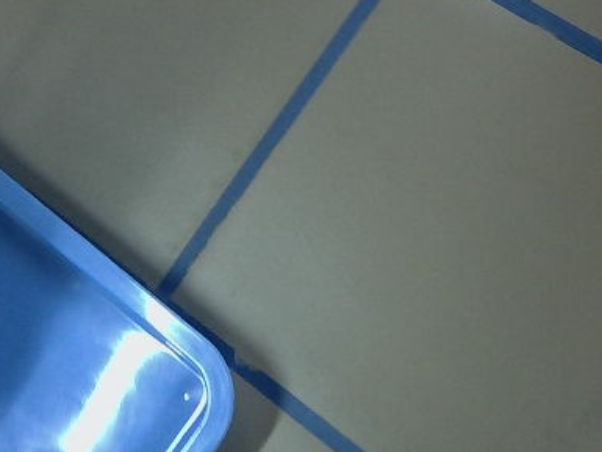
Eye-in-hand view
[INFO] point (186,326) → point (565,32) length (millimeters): 242
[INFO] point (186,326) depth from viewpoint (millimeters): 366
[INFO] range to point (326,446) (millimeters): 371
